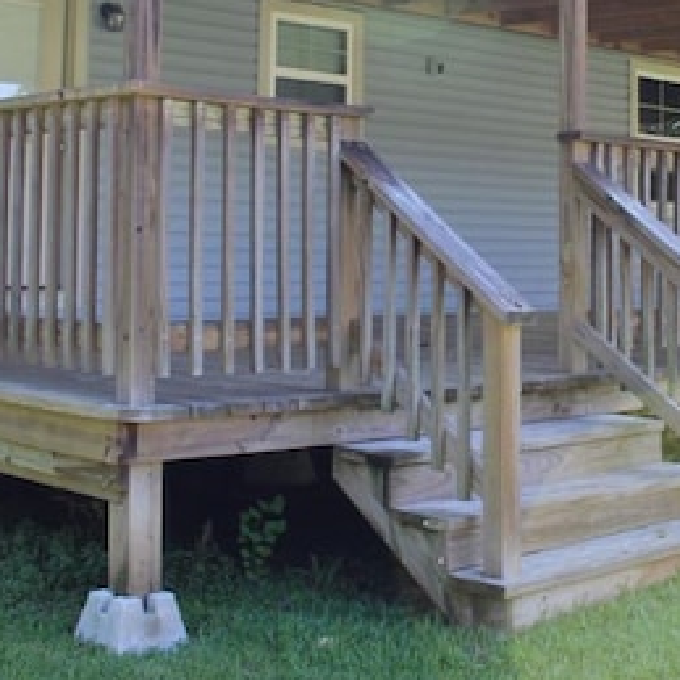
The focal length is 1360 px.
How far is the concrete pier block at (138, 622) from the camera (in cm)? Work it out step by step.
Edges: (74, 630), (188, 633)
True size ~ 34.7 cm
Size in the image = sqrt((188 - 74)**2 + (633 - 630)**2) = 114 px
Depth = focal length * true size / size in the image = 1360 * 34.7 / 114 = 414.0 cm
